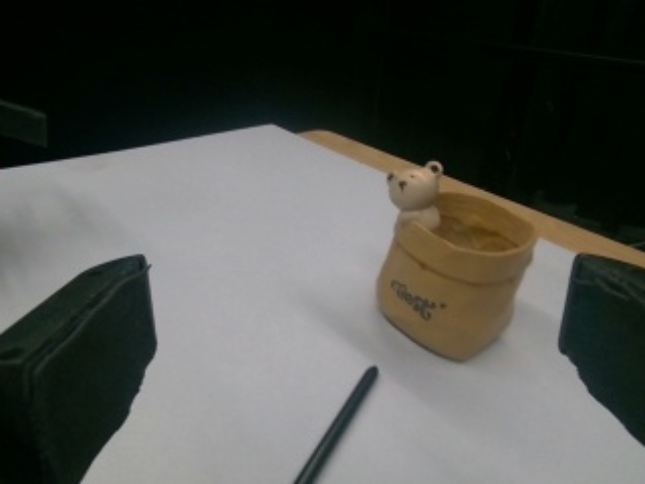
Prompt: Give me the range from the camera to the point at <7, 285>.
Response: 30.2 centimeters

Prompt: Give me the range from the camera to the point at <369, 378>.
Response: 24.1 centimeters

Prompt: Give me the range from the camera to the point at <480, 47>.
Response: 114.2 centimeters

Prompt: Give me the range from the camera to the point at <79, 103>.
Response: 99.7 centimeters

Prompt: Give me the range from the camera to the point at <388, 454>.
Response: 20.8 centimeters

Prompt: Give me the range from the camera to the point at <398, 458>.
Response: 20.6 centimeters

